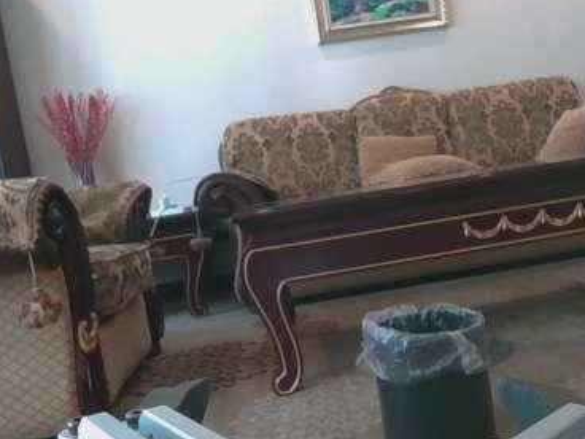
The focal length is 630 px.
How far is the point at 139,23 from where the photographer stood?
372.0 centimetres

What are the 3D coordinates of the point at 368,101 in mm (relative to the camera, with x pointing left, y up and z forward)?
(-436, 676, 3607)

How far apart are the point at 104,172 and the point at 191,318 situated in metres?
1.225

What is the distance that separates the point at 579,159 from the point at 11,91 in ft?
10.305

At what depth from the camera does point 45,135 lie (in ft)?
12.223

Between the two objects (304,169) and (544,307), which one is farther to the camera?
(304,169)

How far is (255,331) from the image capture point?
2.473 m

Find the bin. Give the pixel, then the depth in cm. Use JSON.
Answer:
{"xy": [426, 368], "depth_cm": 107.4}

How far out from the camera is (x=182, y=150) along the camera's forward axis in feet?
12.337

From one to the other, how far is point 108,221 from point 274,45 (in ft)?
6.325

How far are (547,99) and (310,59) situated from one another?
1380mm

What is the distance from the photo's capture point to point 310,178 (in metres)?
3.433

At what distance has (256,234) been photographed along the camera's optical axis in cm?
166.2

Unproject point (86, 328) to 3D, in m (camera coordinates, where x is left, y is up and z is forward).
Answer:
(0.510, -0.272, 1.567)

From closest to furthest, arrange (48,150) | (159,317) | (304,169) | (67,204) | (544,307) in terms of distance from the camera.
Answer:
(67,204)
(544,307)
(159,317)
(304,169)
(48,150)

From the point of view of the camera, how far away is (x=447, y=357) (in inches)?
42.14

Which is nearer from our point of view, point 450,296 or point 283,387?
point 283,387

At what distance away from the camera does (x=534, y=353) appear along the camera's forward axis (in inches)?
65.94
